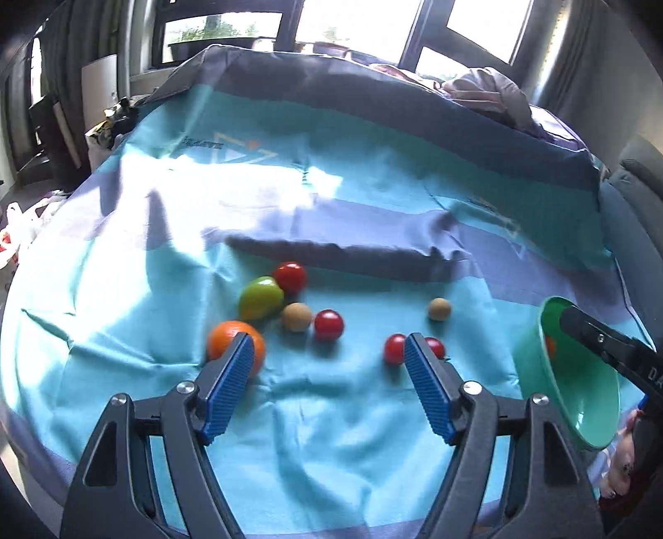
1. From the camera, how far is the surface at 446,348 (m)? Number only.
0.240
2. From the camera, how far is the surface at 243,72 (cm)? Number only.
40.4
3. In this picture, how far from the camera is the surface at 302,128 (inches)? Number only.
17.6
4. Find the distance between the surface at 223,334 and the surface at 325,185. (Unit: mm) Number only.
296
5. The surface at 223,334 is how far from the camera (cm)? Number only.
16.4
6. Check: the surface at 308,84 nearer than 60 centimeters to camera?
yes
